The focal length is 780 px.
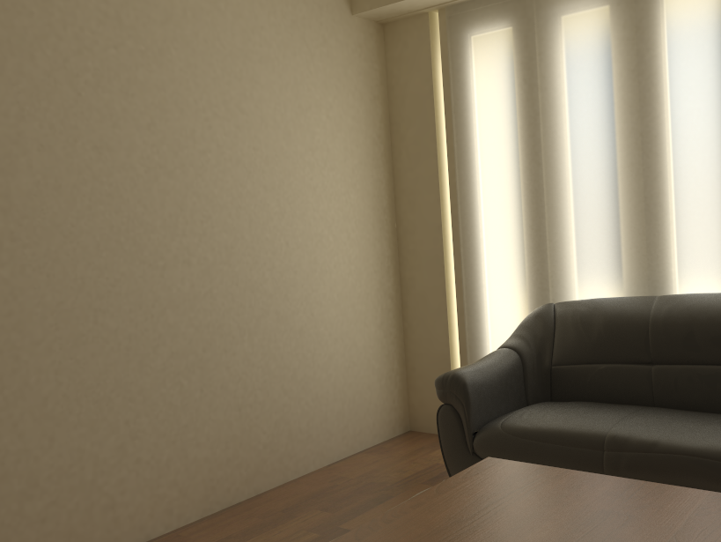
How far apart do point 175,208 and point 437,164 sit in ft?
5.71

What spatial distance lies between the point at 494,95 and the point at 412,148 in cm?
65

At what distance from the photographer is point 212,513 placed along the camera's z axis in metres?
3.82

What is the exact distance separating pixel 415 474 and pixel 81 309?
6.36ft

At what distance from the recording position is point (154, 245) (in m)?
3.59

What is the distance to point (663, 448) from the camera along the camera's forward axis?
9.66 ft

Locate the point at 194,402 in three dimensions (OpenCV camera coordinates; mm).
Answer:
(-789, 626, 3748)

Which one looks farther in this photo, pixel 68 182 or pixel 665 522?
pixel 68 182

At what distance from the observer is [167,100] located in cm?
365

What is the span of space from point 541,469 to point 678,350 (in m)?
1.20

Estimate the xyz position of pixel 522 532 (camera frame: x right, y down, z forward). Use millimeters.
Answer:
(443, 715, 2129)

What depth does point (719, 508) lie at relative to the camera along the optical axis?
2192mm

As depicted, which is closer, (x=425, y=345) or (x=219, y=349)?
(x=219, y=349)

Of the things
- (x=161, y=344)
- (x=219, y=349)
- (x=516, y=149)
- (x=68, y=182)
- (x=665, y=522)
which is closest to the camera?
(x=665, y=522)

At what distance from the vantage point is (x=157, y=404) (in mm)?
3585

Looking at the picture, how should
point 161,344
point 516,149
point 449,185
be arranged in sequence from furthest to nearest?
point 449,185 → point 516,149 → point 161,344

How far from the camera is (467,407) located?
3502 millimetres

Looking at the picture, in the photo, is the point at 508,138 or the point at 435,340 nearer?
the point at 508,138

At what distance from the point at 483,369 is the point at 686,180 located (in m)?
1.37

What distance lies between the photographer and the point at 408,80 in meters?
4.82

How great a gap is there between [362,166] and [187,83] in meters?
1.32

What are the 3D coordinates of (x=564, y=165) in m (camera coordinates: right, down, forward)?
(1.10, -0.57, 4.19)

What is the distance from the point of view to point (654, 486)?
240 cm
